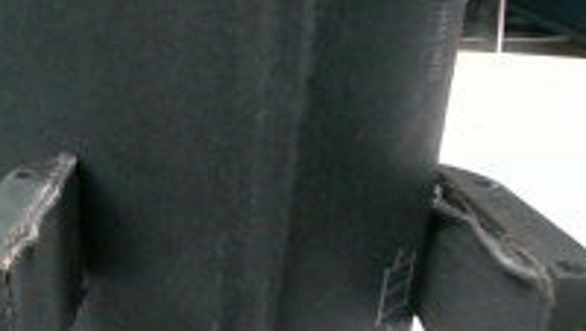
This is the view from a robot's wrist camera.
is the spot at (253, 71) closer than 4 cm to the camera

nope

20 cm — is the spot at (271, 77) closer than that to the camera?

yep

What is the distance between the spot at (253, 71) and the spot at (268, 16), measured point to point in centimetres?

0.7 cm

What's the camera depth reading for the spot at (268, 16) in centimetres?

Close to 7.6 cm.

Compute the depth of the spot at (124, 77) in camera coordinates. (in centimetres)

Estimated at 9.3 cm.

